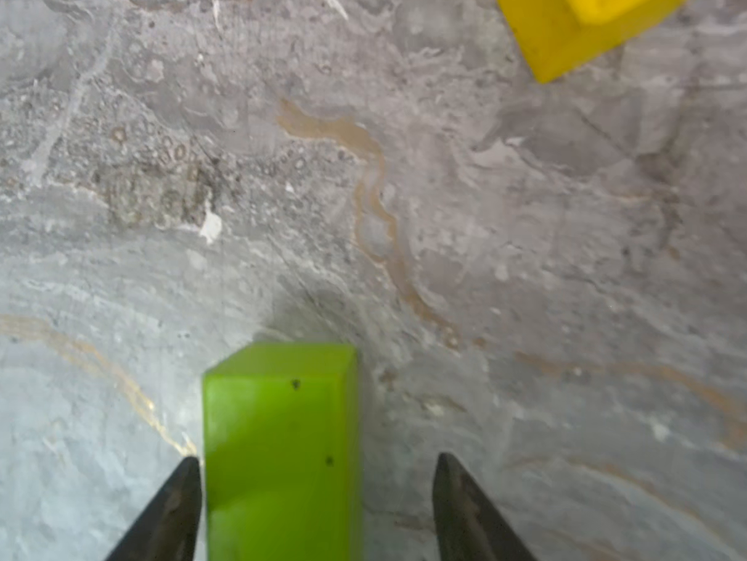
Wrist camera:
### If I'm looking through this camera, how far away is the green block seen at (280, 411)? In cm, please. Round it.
8 centimeters.

